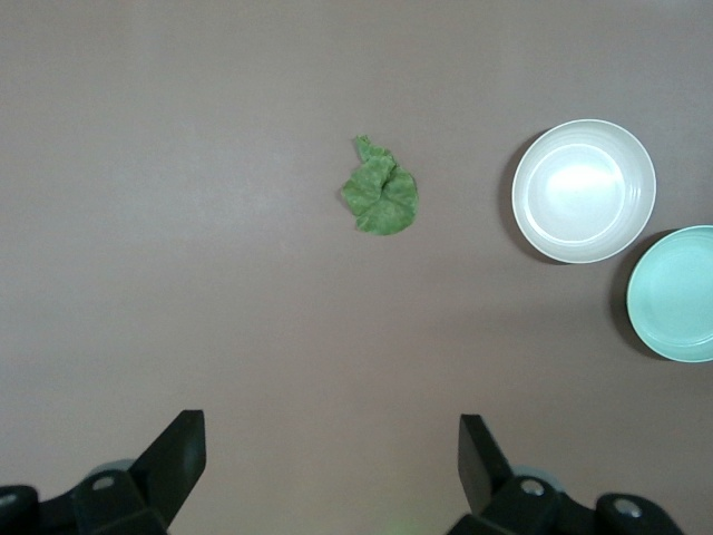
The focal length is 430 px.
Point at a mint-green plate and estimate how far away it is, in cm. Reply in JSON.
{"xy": [670, 295], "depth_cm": 63.0}
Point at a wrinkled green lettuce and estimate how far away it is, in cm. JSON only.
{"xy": [380, 194], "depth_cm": 62.1}
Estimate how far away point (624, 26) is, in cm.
59.2
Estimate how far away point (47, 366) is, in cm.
67.1
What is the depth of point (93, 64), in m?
0.613
